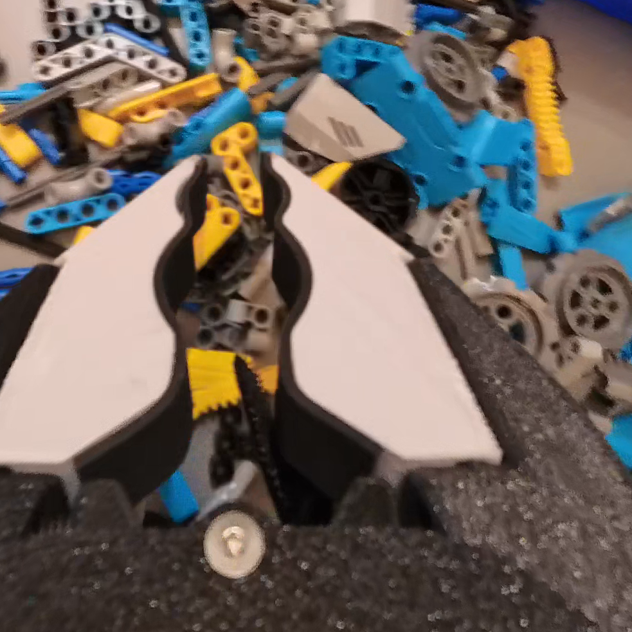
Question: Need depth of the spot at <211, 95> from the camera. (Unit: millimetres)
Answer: 168mm from the camera.

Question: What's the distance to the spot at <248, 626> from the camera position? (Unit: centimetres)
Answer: Depth: 5.2cm.

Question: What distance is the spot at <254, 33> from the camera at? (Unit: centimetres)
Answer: I'd estimate 16.5cm.

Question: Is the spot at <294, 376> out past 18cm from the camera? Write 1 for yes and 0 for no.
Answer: 0

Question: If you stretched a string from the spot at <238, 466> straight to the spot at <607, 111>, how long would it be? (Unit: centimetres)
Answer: That's roughly 21.3cm.

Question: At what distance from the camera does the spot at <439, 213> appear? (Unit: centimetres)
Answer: 20.6cm or so.

